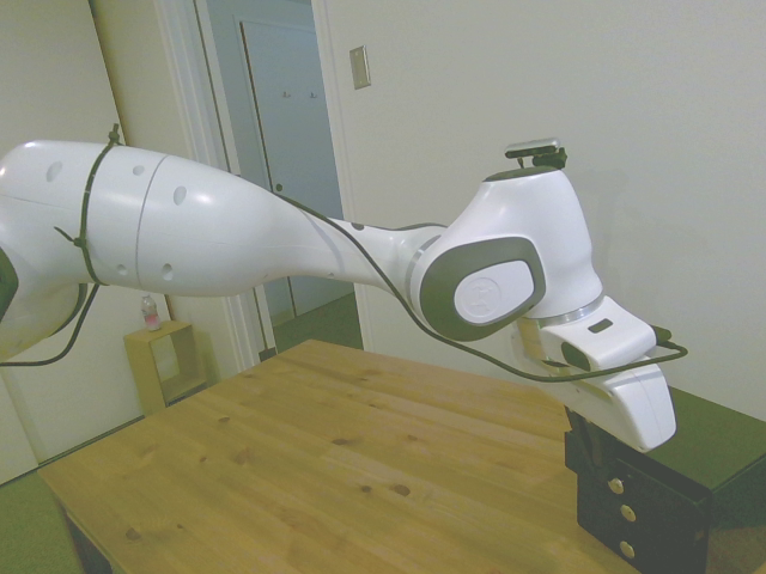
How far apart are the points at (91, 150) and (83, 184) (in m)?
0.033
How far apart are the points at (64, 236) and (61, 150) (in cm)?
6.2
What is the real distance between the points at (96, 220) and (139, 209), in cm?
2.8
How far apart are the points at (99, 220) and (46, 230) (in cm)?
3.6
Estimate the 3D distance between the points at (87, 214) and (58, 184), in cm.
2.7
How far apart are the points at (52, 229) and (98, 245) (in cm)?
3.0
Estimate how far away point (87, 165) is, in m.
0.322
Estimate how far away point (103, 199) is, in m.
0.317
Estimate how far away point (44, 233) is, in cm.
31.6
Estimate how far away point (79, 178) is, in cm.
31.7
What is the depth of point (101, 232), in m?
0.319
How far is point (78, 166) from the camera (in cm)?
32.0
